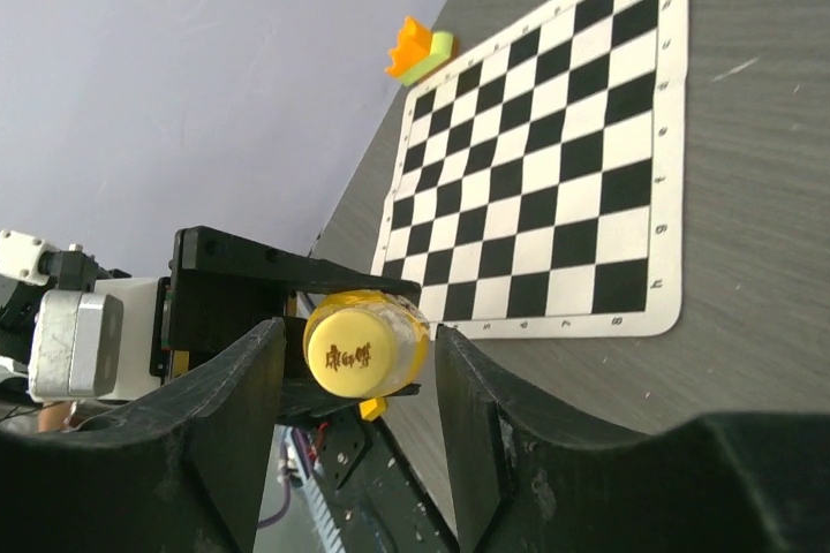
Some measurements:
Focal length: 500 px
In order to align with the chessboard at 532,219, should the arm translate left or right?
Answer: right
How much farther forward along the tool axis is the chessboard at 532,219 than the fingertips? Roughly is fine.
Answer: around 22 cm
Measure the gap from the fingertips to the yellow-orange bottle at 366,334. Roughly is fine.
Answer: around 2 cm
